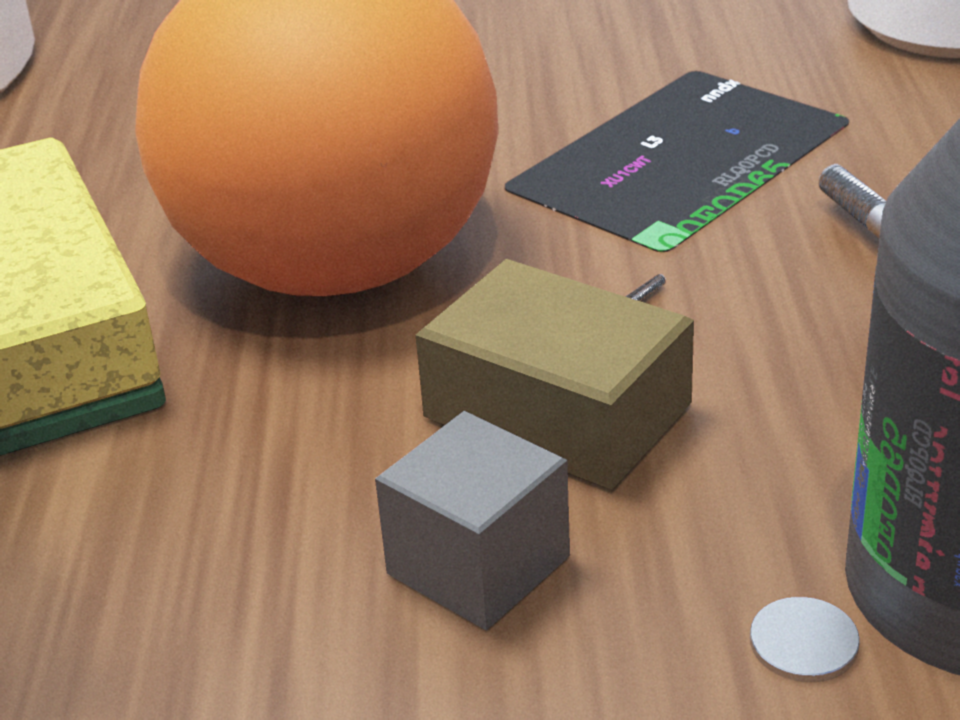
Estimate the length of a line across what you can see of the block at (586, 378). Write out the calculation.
Physical size ≈ 5.5 cm
Edge pixels: (434, 319), (679, 414)
Size in the image = √((679 − 434)² + (414 − 319)²) = 263 px
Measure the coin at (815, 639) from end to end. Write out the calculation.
Physical size ≈ 1.9 cm
Edge pixels: (750, 639), (859, 639)
Size in the image = 859 − 750 = 109 px
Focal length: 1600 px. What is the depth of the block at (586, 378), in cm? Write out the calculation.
Depth = focal length × physical size / size in the image = 1600 × 5.5 / 263 = 33.5 cm
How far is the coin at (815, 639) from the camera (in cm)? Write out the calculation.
Depth = focal length × physical size / size in the image = 1600 × 1.9 / 109 = 27.9 cm
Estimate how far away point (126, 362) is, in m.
0.34
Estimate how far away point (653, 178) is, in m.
0.42
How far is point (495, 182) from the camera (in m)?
0.42
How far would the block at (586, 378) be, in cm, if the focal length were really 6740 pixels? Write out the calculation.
Depth = focal length × physical size / size in the image = 6740 × 5.5 / 263 = 141.0 cm
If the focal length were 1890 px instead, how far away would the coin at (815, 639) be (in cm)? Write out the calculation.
Depth = focal length × physical size / size in the image = 1890 × 1.9 / 109 = 32.9 cm
